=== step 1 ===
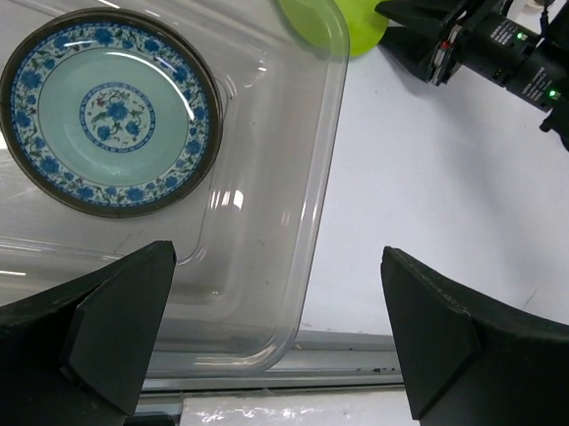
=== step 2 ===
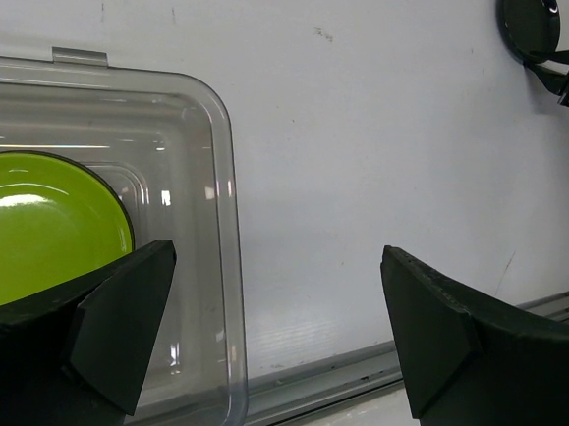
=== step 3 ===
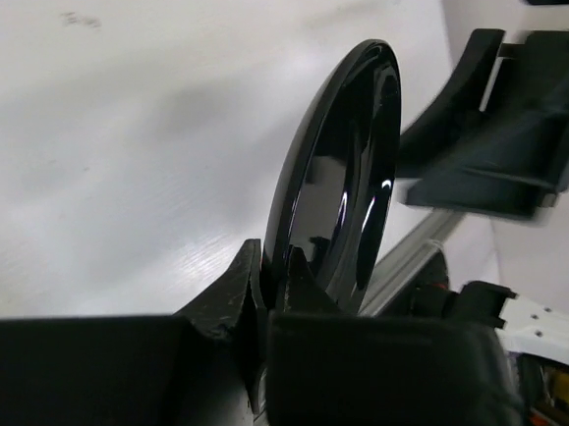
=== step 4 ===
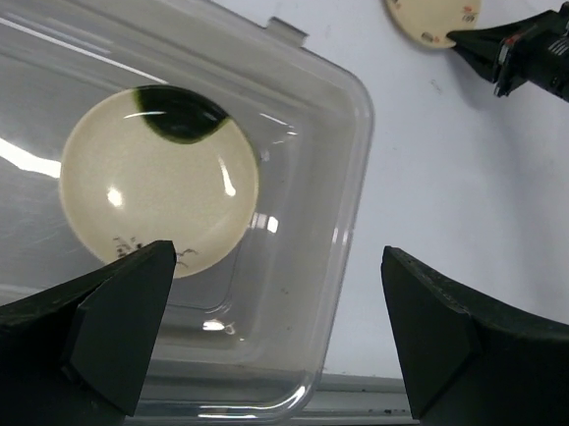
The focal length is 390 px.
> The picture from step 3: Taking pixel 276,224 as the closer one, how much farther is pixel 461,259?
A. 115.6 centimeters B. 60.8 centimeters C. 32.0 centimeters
B
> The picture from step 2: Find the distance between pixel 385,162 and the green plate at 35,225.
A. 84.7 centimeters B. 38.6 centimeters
B
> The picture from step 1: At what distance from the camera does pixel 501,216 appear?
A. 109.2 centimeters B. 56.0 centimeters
B
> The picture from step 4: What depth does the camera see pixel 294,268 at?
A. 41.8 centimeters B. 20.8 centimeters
A
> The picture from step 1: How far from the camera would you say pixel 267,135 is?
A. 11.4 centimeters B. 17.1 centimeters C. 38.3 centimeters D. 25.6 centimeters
C
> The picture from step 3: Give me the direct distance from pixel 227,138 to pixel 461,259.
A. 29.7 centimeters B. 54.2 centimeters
B
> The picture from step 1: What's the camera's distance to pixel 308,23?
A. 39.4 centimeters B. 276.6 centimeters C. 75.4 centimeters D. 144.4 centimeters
A
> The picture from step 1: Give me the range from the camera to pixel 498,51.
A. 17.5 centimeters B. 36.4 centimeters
B
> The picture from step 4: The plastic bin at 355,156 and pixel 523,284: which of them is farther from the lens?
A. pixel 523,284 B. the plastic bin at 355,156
A
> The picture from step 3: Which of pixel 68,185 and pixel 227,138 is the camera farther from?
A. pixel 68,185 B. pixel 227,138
B
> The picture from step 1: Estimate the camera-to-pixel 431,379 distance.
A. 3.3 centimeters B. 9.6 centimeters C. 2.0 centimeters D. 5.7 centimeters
B
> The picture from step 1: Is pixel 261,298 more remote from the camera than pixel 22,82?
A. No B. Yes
B
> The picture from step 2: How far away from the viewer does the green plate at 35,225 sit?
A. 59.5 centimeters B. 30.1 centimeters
B
